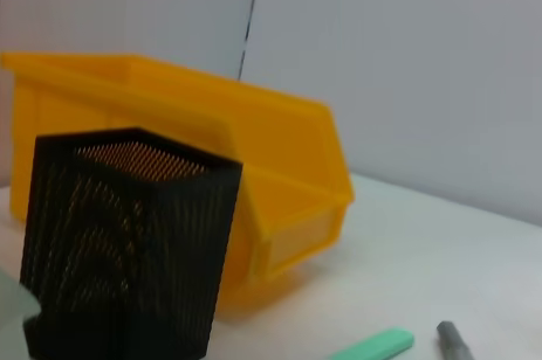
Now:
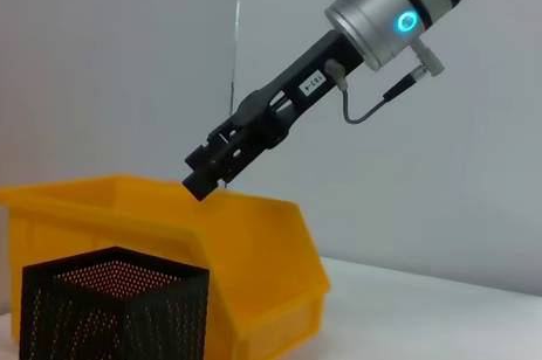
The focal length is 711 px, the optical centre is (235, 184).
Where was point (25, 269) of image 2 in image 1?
[38, 139]
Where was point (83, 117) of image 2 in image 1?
out of view
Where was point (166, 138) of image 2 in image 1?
[187, 22]
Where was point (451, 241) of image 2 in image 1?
[472, 164]
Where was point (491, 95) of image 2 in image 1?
[541, 11]
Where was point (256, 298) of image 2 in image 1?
[275, 200]
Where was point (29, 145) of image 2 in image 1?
[42, 9]
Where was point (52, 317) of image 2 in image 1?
[67, 194]
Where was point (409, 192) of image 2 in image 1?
[436, 108]
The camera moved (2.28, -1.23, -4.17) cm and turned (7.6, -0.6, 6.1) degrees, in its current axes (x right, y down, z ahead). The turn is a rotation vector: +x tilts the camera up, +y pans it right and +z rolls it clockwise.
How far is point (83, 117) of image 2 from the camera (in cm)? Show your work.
Same point in image 1: out of view, so can't triangulate
Depth by eye ~ 67.7 cm
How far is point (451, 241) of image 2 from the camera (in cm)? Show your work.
Same point in image 1: (472, 164)
Lens distortion: small
Corrected for the turn = (472, 164) rotated by (-7.6, 0.6, -6.1) degrees = (483, 233)
Parallax in x = 483 - 451 = 32 px
Pixels from centre = 483 - 235 = 248 px
Depth = (focal length * move right - pixels from centre * move ahead) / parallax = (711 * 2.28 - 248 * (-4.17)) / 32 = (1621.08 - (-1034.16)) / 32 = 2655.24 / 32 = 83.0 cm
